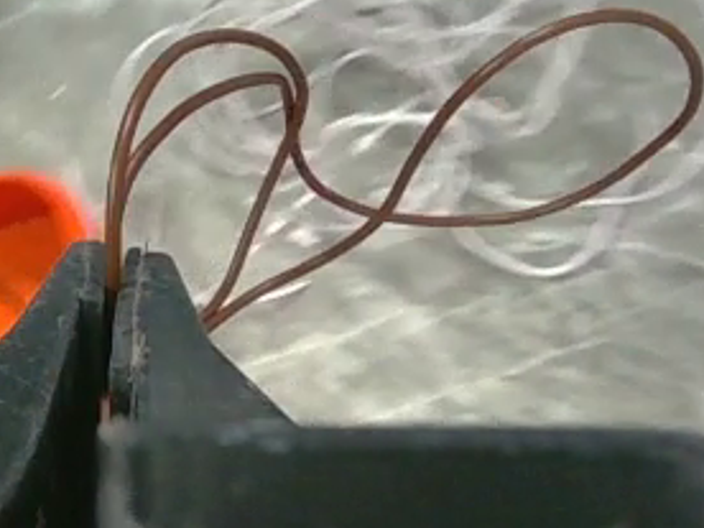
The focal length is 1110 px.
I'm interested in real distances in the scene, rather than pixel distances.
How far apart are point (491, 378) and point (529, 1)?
131 mm

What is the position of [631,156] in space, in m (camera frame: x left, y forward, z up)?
(-0.090, 0.382, 0.036)

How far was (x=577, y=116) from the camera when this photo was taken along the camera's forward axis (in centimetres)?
38.5

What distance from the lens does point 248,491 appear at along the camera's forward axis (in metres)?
0.034

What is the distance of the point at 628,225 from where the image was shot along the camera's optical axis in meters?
0.379

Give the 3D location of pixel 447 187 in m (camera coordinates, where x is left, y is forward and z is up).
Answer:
(-0.031, 0.382, 0.027)

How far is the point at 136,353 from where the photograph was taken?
10.2 centimetres

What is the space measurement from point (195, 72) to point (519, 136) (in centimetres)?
11.4

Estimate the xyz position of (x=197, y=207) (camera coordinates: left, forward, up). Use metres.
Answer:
(0.054, 0.384, 0.020)

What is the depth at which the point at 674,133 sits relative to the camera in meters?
0.383

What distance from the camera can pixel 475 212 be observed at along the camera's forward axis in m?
0.381

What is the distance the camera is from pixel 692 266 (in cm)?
37.6

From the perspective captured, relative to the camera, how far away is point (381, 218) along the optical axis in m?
0.380

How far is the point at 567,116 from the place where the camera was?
0.386 metres
